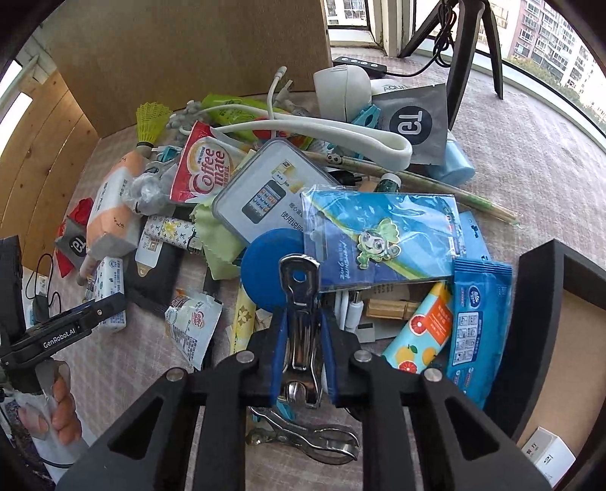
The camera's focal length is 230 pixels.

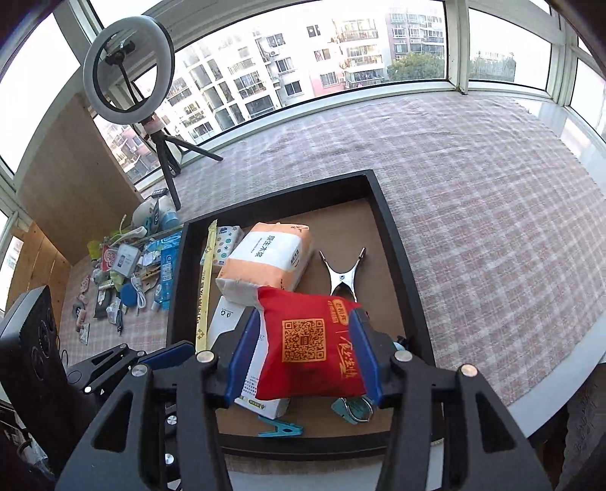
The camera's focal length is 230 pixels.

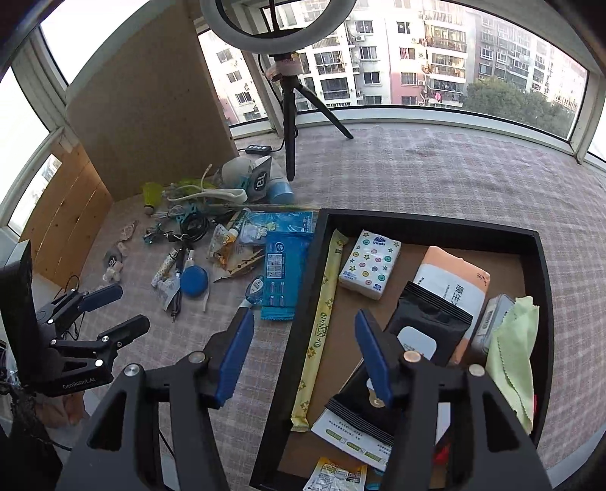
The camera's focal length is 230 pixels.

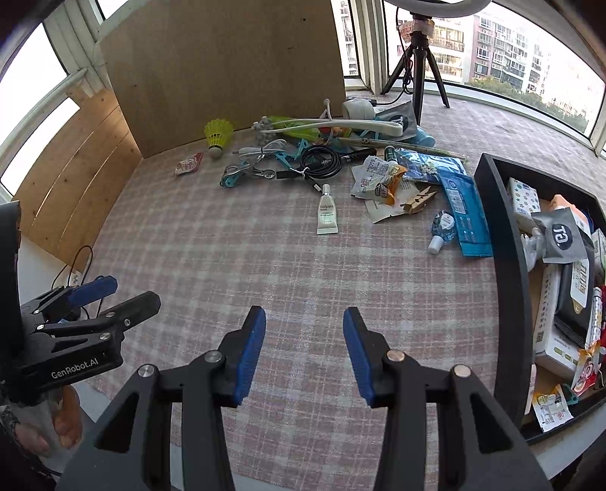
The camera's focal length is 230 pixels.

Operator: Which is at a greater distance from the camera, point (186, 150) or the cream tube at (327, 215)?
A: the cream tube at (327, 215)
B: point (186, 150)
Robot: B
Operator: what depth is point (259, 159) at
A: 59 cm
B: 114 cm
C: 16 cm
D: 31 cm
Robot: D
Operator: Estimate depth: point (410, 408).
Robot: 5 cm
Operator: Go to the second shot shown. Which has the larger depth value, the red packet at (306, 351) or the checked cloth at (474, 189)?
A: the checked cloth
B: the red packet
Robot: A
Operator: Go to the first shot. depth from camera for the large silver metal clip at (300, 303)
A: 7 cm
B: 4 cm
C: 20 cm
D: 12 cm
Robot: D
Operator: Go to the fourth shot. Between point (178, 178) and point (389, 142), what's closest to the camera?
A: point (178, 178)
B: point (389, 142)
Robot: B
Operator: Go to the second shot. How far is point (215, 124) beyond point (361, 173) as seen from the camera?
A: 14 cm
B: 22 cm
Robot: B
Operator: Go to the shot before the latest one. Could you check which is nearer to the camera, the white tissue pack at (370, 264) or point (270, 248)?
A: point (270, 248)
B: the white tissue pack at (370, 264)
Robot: B
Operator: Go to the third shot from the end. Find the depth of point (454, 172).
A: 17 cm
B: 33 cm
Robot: B
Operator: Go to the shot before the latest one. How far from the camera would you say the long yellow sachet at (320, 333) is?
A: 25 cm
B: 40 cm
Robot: A
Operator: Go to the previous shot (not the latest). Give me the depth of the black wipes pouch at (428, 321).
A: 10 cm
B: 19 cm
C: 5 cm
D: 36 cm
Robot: B
